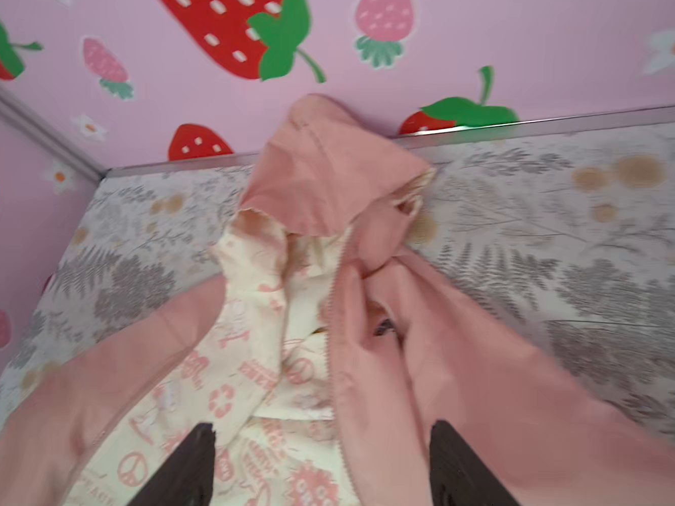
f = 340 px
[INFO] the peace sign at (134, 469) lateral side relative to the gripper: left
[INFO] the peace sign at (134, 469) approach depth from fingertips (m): 0.14
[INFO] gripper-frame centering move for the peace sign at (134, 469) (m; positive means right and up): -0.18, -0.24
